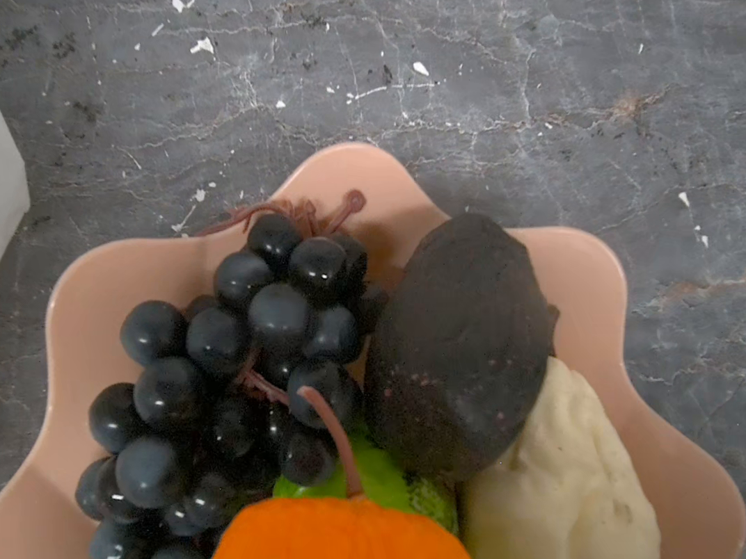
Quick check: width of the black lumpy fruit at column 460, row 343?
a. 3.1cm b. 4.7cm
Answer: b
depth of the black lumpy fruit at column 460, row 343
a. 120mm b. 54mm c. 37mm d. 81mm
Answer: a
